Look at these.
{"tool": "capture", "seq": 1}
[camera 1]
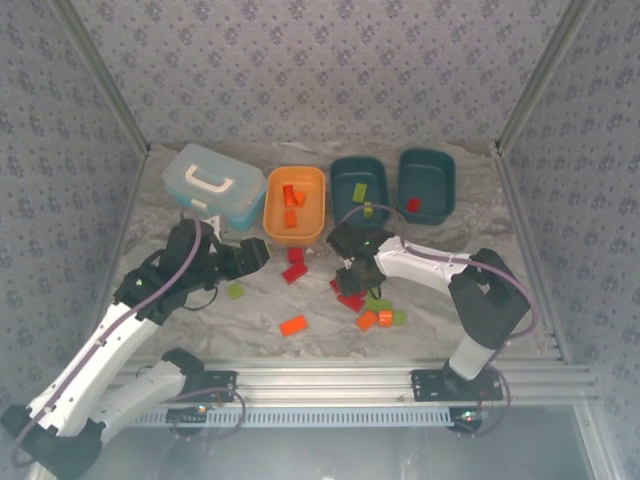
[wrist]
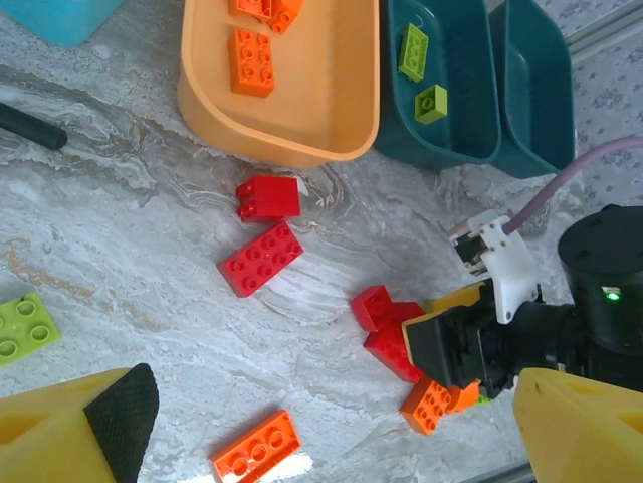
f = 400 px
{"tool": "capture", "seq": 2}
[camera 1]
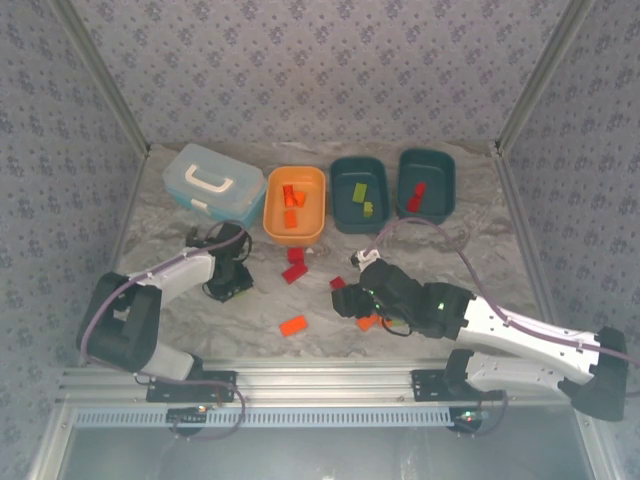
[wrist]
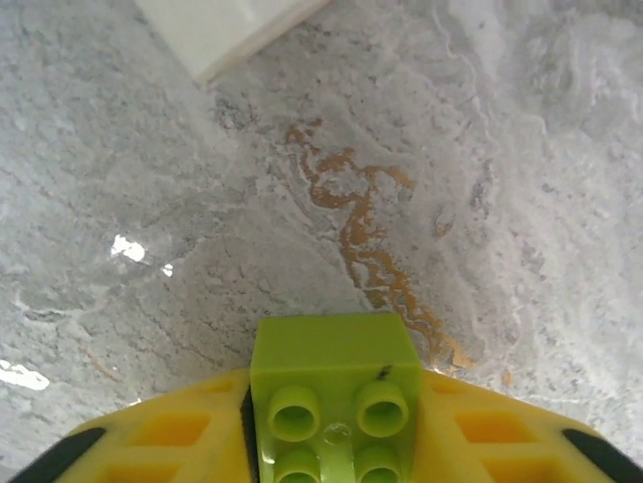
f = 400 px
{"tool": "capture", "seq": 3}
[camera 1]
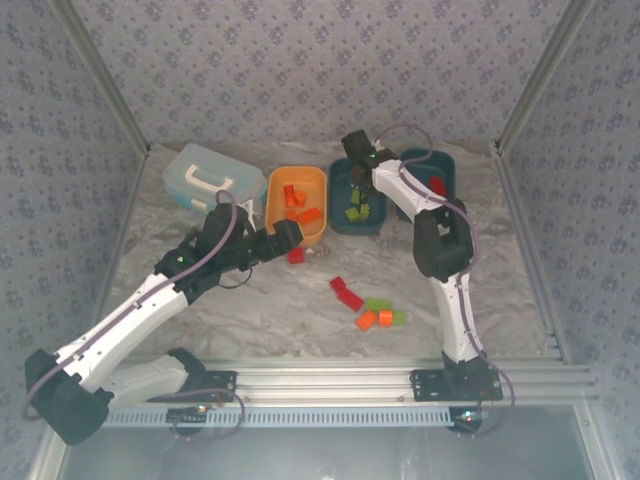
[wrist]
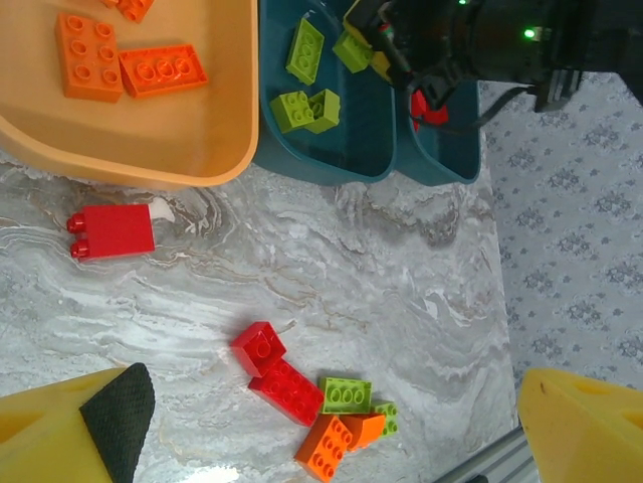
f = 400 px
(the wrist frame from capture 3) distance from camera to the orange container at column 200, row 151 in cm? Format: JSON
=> {"answer_cm": 31.3}
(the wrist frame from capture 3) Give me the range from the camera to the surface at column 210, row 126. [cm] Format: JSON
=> {"answer_cm": 31.4}
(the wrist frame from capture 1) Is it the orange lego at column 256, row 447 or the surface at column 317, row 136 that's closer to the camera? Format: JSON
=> {"answer": "orange lego at column 256, row 447"}
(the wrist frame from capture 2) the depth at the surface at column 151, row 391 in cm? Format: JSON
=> {"answer_cm": 9.3}
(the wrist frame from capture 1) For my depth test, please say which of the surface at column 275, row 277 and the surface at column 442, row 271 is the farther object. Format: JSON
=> {"answer": "surface at column 442, row 271"}
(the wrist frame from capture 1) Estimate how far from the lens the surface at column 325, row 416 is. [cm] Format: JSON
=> {"answer_cm": 33.9}
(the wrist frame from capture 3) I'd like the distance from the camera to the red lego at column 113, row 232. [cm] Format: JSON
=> {"answer_cm": 24.2}
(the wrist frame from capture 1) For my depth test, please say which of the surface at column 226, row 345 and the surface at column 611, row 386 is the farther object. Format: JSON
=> {"answer": "surface at column 226, row 345"}
